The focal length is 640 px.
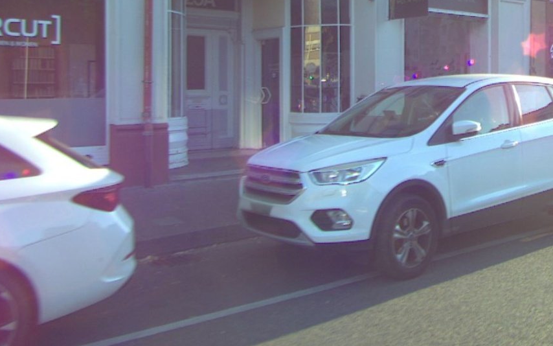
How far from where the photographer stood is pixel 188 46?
12.9m

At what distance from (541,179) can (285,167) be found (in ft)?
8.88

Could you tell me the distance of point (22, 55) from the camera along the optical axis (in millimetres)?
12919

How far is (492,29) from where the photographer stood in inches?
534

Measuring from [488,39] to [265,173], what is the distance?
9688 millimetres

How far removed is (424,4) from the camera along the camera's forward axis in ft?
40.2

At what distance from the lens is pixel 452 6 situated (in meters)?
12.7

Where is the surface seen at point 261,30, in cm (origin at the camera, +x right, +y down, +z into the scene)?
(-31, -275, 1279)

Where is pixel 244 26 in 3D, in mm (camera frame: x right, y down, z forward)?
(-650, -2879, 13032)

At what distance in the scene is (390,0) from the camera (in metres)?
11.5

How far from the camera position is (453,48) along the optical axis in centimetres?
1541

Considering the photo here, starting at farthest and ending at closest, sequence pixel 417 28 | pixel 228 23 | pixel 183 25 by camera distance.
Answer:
pixel 417 28, pixel 228 23, pixel 183 25

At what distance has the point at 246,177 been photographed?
6024 mm

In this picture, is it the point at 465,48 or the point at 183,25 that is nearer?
the point at 183,25

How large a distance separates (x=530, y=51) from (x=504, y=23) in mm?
1084

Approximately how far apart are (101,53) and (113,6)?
0.72 meters

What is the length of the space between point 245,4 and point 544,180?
820 cm

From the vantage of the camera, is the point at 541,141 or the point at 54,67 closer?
the point at 541,141

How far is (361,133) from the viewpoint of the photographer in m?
5.68

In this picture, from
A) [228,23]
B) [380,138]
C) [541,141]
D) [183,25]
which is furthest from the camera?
[228,23]

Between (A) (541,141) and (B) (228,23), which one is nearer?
(A) (541,141)

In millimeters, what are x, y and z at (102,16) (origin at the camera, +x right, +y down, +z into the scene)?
(-2391, -2090, 9023)

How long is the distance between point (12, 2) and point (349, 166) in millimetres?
10087
